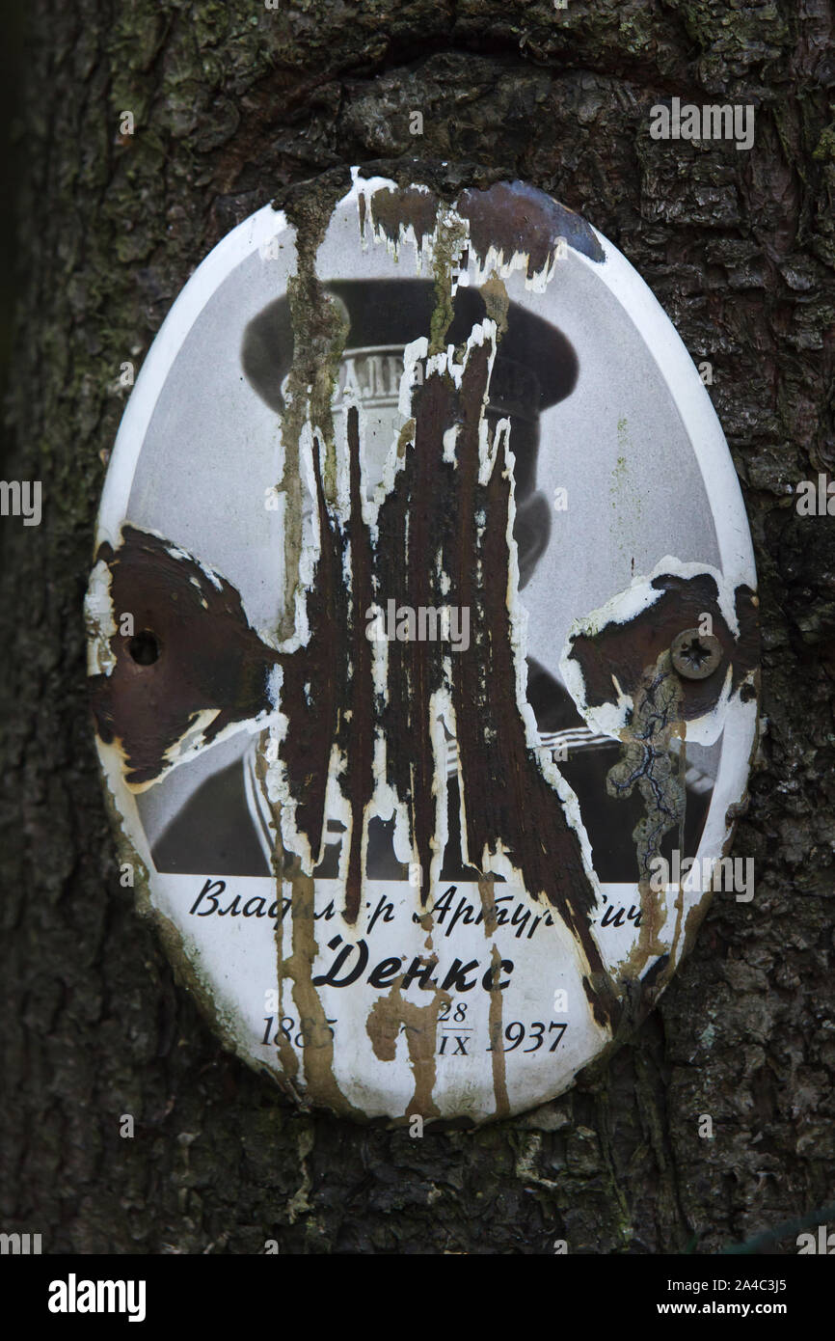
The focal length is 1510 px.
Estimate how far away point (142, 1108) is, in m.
0.415
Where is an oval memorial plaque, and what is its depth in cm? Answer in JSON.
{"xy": [421, 646], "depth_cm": 39.0}
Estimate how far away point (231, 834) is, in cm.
39.5
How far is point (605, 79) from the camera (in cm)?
38.9
